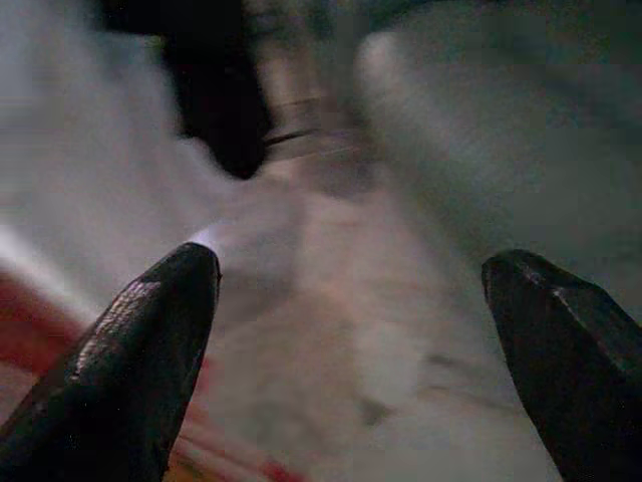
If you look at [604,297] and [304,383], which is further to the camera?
[304,383]

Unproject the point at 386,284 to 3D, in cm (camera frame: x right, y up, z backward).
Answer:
(14.2, -10.5, -85.7)

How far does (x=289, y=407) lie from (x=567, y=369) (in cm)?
76.3

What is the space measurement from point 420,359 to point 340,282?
0.743 feet

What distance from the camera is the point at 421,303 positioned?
825mm

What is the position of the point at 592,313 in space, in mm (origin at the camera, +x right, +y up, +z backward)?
(46, -13, -67)

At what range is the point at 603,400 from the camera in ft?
0.206

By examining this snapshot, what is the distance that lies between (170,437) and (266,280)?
84.2 cm

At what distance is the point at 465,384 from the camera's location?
74.6cm

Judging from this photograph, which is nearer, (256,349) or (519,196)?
(519,196)

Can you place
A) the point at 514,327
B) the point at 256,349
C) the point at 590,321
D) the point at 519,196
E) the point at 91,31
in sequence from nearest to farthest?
the point at 590,321, the point at 514,327, the point at 519,196, the point at 91,31, the point at 256,349

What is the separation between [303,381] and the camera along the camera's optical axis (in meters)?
0.781

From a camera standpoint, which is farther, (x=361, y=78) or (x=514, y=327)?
(x=361, y=78)

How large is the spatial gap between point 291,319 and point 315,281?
0.100 m

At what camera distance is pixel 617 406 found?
0.060 meters

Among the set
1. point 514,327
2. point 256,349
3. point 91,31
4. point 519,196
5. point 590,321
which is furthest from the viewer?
point 256,349

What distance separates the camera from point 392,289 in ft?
2.788

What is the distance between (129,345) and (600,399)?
0.074 m

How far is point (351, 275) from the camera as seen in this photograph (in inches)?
34.73

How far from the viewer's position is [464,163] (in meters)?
0.472

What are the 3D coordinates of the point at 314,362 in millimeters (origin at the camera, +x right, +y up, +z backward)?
(-10, -249, -794)

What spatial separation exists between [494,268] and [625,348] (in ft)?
0.120

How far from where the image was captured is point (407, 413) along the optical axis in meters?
0.738
